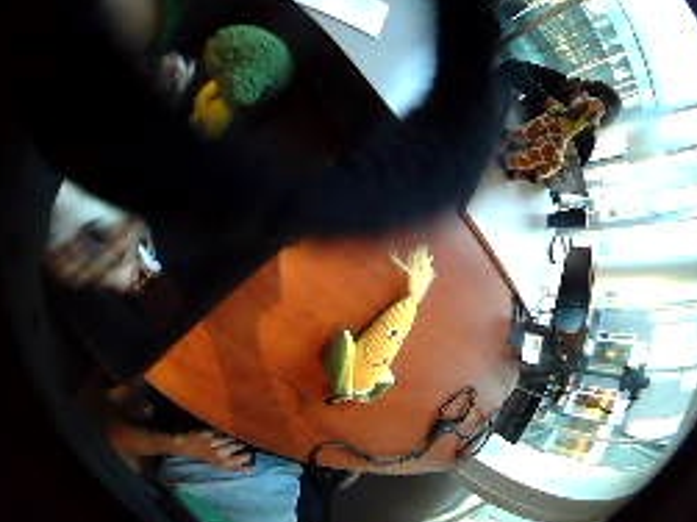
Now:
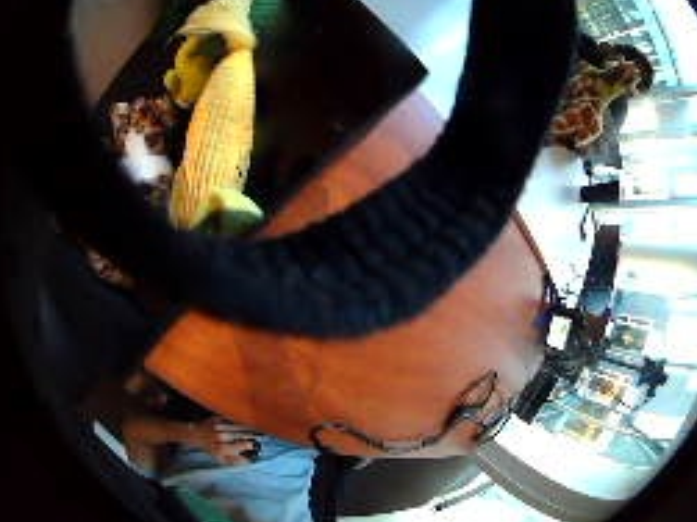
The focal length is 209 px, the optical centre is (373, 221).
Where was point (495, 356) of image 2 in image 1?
[471, 374]
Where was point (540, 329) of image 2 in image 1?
[513, 347]
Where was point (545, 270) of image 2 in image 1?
[515, 292]
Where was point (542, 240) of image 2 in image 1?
[508, 264]
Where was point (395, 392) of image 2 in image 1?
[376, 410]
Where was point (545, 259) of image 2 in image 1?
[514, 282]
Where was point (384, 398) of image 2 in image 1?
[366, 415]
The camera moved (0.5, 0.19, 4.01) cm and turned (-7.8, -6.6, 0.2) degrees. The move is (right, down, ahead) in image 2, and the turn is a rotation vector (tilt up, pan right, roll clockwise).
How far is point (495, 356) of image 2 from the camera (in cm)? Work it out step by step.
In image 1: (471, 374)
Lens distortion: too large to triangulate
Depth by eye: about 40.1 cm
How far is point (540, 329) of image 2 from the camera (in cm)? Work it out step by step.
In image 1: (513, 347)
Lens distortion: too large to triangulate
Depth by eye: about 48.1 cm
